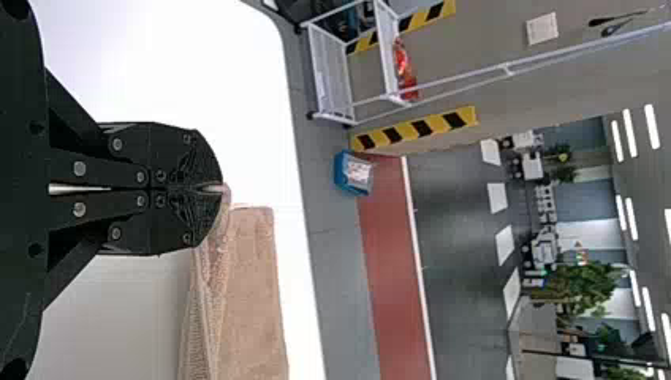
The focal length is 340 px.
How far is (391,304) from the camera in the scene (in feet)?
8.086

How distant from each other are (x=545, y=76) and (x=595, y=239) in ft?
46.138

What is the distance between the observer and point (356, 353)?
1.999m

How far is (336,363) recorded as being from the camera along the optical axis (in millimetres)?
1824

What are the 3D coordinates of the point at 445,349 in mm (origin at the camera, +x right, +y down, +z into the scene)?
(1048, 1532, 3250)

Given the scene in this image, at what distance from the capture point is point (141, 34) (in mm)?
371

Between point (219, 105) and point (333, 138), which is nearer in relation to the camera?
point (219, 105)

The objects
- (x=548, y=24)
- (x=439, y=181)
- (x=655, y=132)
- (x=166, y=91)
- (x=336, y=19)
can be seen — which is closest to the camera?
(x=166, y=91)

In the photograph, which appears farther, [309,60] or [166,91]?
[309,60]

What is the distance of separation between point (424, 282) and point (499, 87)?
1884mm

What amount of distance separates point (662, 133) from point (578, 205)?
25.208ft

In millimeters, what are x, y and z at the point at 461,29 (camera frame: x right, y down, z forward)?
(691, -876, 1872)

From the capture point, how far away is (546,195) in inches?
517.45

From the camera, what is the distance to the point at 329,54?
211.0 cm

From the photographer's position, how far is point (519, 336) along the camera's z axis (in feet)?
19.336

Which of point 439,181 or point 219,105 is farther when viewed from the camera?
point 439,181

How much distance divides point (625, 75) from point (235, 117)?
5.798 feet

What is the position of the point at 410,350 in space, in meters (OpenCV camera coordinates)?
(0.576, 1.245, 2.617)

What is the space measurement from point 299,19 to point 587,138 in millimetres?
14082

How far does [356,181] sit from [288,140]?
5.172ft

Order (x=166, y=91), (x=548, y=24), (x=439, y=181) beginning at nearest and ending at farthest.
(x=166, y=91), (x=548, y=24), (x=439, y=181)

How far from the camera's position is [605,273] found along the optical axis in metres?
7.764

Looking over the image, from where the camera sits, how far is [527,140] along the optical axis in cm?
805.6
